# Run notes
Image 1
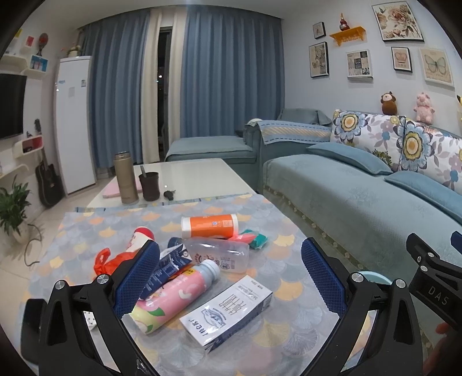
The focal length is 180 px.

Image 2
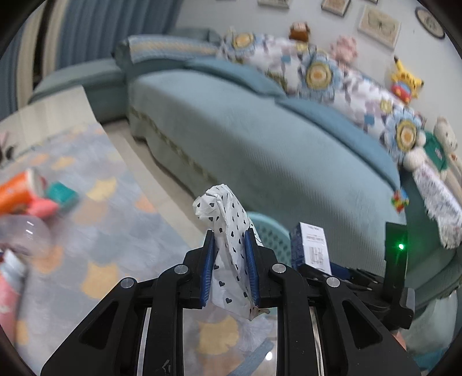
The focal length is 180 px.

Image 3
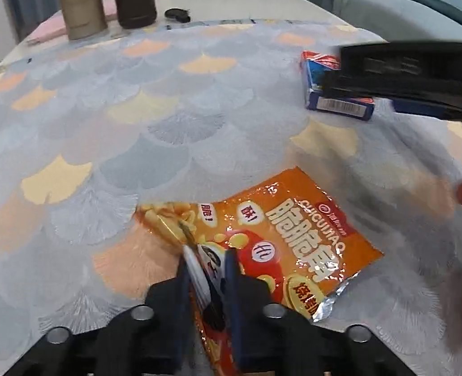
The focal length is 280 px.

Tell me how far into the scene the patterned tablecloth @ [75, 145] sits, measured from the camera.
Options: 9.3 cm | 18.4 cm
18.4 cm
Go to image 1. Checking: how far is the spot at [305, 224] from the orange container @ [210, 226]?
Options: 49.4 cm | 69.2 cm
69.2 cm
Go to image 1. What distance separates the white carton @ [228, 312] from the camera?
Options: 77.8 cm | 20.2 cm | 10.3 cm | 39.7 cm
20.2 cm
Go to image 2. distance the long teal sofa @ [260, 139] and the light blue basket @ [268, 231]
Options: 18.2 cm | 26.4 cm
26.4 cm
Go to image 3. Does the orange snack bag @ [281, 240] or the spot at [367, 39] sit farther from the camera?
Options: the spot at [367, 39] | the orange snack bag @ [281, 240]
the spot at [367, 39]
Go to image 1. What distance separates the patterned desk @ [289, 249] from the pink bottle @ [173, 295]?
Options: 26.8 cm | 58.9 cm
26.8 cm
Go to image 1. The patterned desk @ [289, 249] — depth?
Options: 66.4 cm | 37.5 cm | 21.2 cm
37.5 cm
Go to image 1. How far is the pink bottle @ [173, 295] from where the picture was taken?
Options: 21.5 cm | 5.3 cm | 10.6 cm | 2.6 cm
21.5 cm
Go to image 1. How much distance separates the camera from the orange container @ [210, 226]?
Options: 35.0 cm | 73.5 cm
35.0 cm
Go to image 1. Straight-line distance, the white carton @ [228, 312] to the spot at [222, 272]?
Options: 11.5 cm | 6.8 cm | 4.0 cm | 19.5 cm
11.5 cm
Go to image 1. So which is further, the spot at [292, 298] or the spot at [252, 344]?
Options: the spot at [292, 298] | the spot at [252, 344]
the spot at [292, 298]
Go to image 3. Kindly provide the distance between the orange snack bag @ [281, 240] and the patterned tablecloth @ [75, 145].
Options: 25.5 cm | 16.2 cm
16.2 cm
